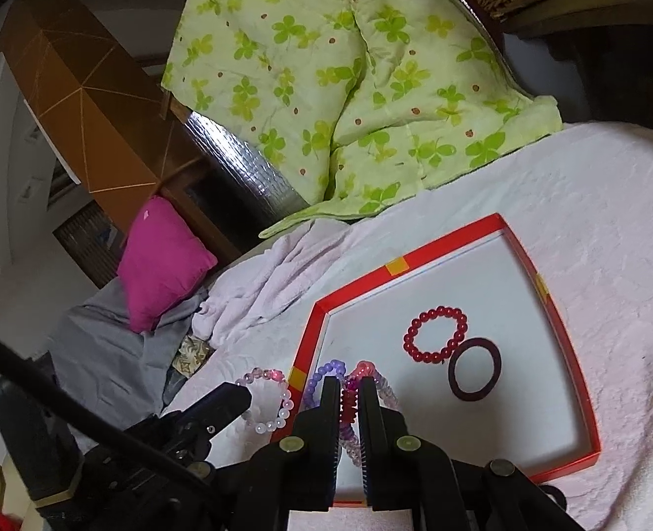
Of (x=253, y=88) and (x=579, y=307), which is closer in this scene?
(x=579, y=307)

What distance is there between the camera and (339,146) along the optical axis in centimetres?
81.2

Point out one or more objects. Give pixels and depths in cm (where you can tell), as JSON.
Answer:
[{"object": "red bead bracelet", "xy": [436, 335]}, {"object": "red-rimmed tray", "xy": [443, 246], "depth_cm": 32.6}, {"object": "dark maroon bangle", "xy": [476, 370]}]

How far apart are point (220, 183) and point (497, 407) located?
1133 mm

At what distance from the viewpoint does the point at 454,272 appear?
305 mm

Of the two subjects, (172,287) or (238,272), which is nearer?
(238,272)

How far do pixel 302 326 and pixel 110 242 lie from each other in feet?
15.22

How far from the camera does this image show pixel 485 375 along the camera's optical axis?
19.1cm

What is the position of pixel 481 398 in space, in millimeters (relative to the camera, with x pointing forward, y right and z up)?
(180, 110, -92)

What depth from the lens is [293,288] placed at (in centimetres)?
59.7

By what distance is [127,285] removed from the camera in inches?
35.06

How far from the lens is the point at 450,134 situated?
1.990 feet

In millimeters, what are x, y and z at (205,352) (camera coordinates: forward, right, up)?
(703, -309, -211)

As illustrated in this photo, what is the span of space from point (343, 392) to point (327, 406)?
0.02 m

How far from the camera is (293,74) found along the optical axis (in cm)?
72.3

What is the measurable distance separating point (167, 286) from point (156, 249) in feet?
0.41

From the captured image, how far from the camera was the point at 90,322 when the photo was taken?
0.77m

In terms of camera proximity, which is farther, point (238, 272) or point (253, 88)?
point (253, 88)
